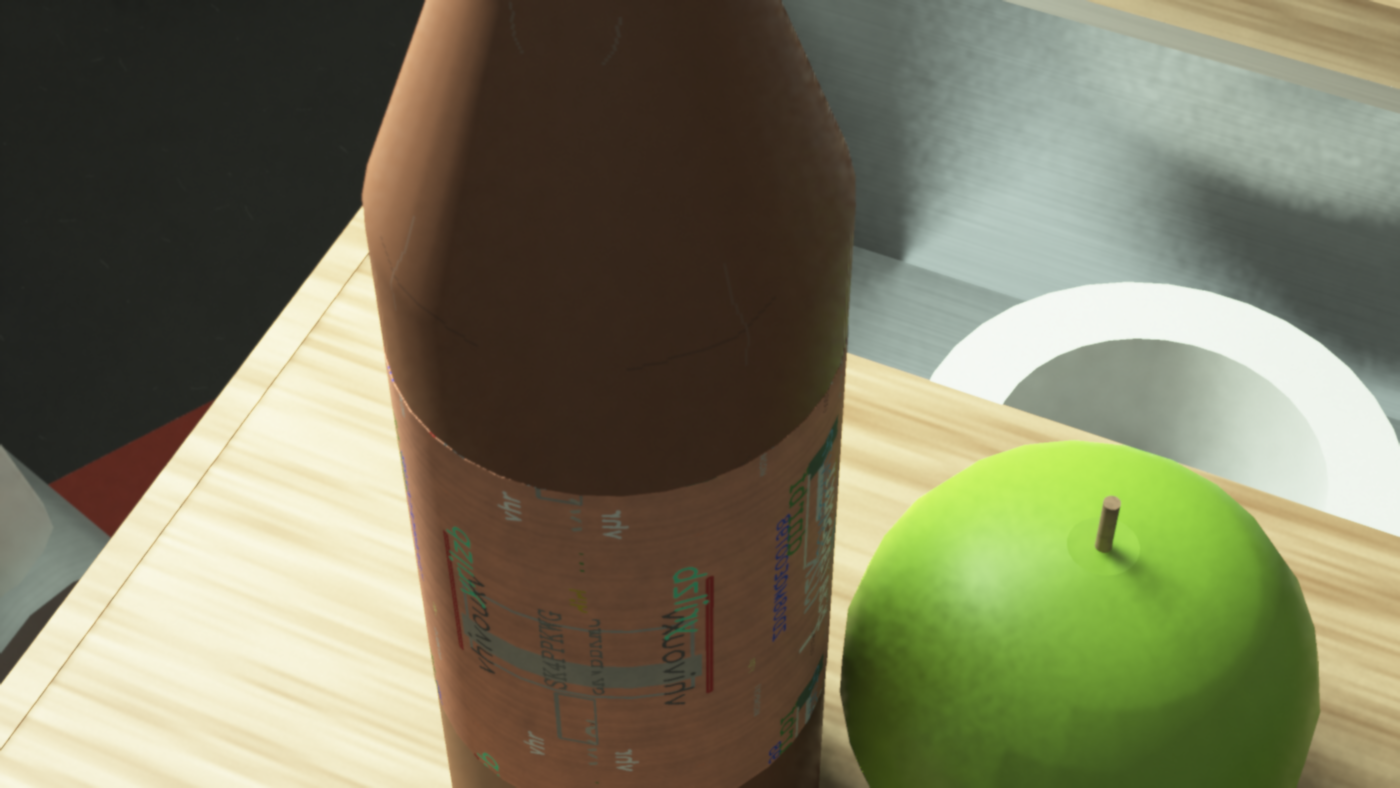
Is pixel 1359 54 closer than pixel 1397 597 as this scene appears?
No

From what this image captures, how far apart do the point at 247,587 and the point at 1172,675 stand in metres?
0.169

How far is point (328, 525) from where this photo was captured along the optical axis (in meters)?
0.437

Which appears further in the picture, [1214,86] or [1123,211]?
[1123,211]

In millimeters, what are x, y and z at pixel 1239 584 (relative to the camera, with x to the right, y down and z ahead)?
(78, 27, 352)

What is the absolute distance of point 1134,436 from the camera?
1.978ft

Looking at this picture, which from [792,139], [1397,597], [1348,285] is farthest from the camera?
[1348,285]

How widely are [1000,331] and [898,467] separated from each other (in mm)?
139

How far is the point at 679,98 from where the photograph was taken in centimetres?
26.4

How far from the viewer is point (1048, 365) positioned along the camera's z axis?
0.572 meters

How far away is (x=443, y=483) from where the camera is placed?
30.9 cm

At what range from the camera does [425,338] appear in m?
0.287

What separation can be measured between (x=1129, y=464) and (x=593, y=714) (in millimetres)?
91

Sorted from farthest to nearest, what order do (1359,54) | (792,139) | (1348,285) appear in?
1. (1348,285)
2. (1359,54)
3. (792,139)

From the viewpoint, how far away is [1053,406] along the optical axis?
587 mm

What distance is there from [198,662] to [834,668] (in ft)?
0.357

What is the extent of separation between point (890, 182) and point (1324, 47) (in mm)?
125

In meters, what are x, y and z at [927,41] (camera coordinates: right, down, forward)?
(0.055, -0.086, 0.597)

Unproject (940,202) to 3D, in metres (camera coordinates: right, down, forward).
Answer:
(0.062, -0.050, 0.635)

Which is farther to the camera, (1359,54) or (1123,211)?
(1123,211)

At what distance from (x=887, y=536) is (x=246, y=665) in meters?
0.117

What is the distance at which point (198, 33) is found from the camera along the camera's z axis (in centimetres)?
263.0

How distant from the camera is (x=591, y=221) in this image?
0.882ft
